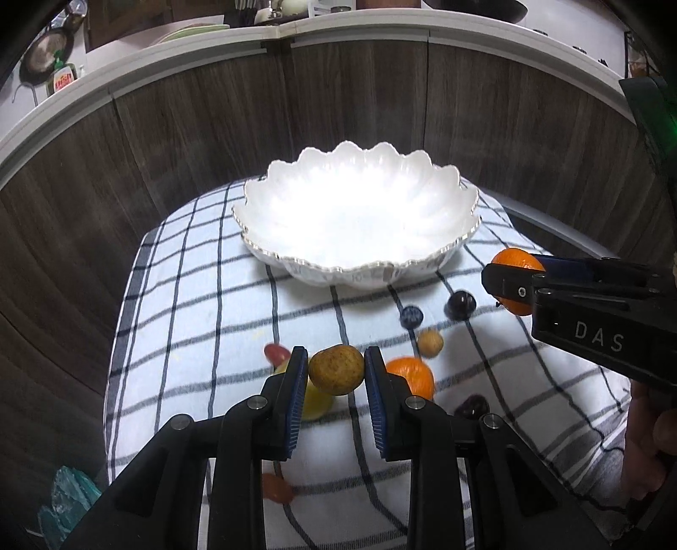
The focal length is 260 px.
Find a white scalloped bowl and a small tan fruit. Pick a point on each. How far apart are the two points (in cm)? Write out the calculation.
White scalloped bowl: at (459, 212), depth ≈ 27.5 cm
Small tan fruit: at (430, 343), depth ≈ 20.0 cm
Offset across the image ≈ 15.2 cm
Depth offset = 27.5 − 20.0 = 7.5 cm
Total distance = √(offset across the image² + depth offset²) = √(15.2² + 7.5²) = 16.9 cm
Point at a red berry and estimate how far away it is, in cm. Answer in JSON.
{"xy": [275, 353], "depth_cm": 21.0}
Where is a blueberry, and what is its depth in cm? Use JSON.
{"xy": [411, 316], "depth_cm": 22.6}
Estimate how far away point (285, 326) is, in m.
0.243
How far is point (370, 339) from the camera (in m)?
0.228
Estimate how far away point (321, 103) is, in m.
0.537
